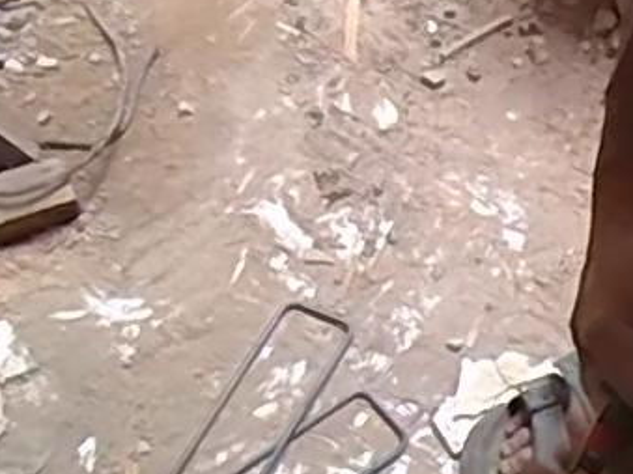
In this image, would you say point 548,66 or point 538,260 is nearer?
point 538,260

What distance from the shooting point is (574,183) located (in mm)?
1059

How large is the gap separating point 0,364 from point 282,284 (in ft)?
0.871

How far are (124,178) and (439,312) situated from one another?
1.177 feet

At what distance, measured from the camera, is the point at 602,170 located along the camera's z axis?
0.439 metres

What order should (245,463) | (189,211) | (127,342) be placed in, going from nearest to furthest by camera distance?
(245,463), (127,342), (189,211)

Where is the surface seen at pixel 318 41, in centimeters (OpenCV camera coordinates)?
(0.4, -22.1, 122.2)

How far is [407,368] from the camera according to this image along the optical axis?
3.099 ft

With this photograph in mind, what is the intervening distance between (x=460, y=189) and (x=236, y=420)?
34.2 cm

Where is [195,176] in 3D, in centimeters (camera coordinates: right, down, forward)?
(-12.3, -6.1, 110.3)

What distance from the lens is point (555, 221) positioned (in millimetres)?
1037

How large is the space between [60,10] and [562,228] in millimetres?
648

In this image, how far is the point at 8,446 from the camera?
91.7 cm

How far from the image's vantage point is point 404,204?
106.8 centimetres

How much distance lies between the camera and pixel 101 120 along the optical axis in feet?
3.799

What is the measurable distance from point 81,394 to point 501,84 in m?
0.560

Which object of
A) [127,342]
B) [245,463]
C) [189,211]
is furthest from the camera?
[189,211]

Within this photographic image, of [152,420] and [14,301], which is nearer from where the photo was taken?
[152,420]

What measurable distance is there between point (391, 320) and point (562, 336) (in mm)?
161

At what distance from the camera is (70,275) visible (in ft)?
3.399

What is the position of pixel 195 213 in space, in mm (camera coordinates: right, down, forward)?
(-121, -22, 1078)

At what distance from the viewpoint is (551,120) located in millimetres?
1116

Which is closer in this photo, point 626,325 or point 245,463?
point 626,325
